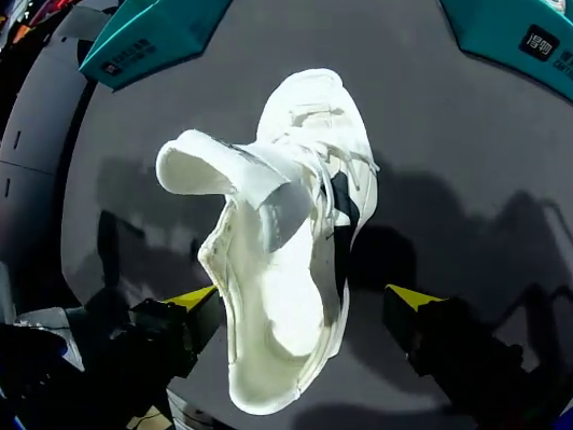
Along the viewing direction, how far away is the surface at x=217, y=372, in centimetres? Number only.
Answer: 25.6
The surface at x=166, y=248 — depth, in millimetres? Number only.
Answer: 293
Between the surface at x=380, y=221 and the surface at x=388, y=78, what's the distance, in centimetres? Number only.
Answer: 16.5
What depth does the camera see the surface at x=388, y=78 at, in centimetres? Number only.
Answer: 20.8
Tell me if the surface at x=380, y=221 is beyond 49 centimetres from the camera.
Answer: No
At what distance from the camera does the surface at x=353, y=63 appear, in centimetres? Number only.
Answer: 22.2
